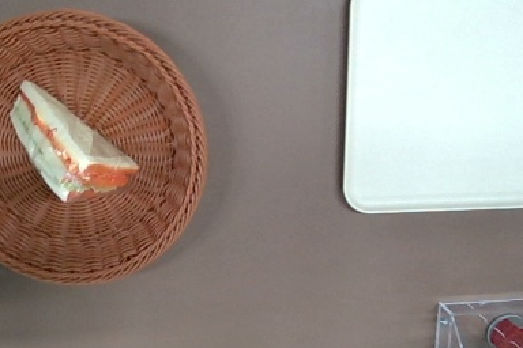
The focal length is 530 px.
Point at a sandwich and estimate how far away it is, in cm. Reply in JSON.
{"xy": [74, 158], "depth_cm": 48.9}
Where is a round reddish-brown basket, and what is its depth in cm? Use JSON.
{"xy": [111, 75], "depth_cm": 57.3}
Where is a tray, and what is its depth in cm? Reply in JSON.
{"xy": [485, 102], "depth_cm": 59.8}
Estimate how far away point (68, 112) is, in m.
0.554
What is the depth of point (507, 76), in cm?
59.0
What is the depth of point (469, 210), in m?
0.634
